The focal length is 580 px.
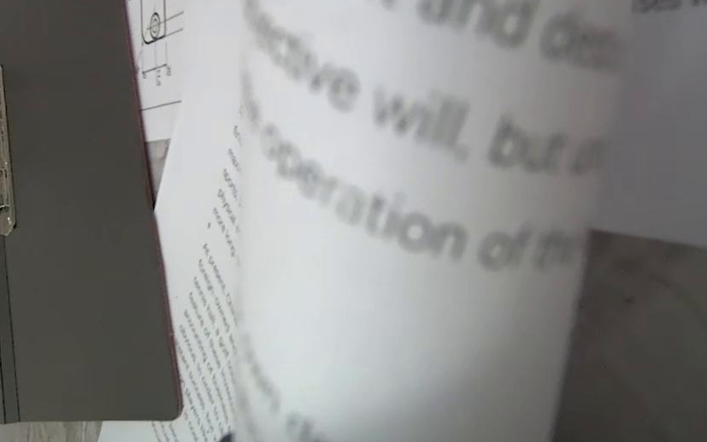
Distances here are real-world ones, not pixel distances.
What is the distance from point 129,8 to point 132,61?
19mm

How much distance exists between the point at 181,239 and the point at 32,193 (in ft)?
0.606

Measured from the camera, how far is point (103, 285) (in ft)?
0.786

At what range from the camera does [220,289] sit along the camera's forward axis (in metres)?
0.166

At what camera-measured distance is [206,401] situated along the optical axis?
0.179 meters

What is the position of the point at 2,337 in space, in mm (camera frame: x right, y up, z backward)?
(-224, -66, -385)

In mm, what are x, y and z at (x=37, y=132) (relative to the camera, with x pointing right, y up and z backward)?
(-168, 46, -304)

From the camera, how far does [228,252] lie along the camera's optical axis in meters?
0.161

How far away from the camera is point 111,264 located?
231mm

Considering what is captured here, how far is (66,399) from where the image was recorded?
291 mm

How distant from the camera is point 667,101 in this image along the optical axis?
0.071 metres

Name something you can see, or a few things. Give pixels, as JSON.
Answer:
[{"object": "curled sheet", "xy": [399, 158]}]

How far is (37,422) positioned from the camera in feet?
1.130

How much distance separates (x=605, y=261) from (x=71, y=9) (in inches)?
9.82
